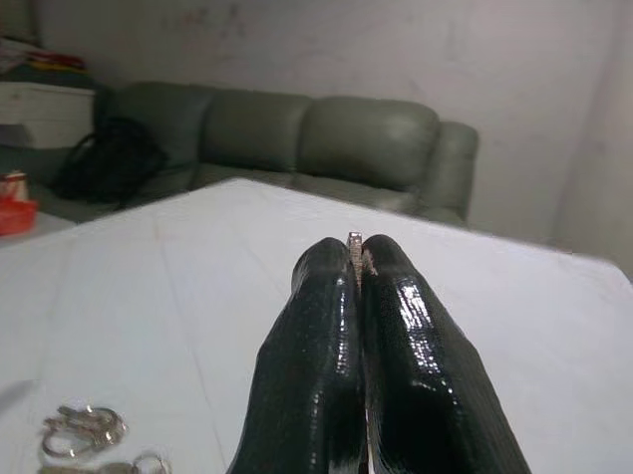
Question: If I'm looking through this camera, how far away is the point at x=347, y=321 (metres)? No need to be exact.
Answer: 0.07 metres

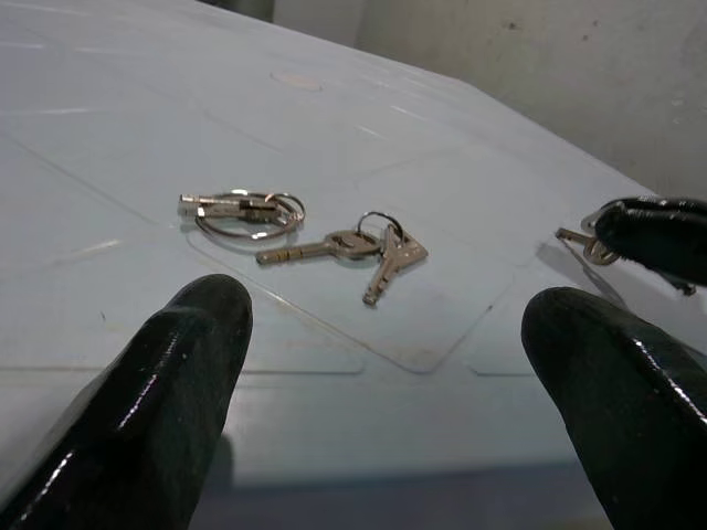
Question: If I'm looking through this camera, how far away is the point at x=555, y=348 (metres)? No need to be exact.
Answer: 0.09 metres

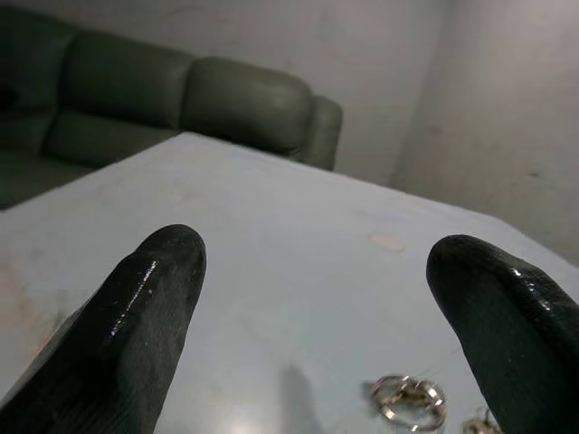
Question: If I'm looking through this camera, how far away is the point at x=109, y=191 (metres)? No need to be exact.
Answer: 0.42 metres

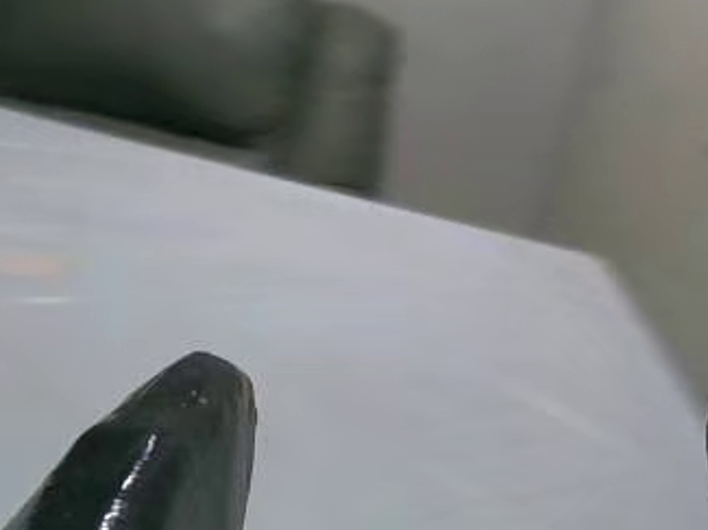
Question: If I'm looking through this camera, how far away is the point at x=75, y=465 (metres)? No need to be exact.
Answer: 0.07 metres

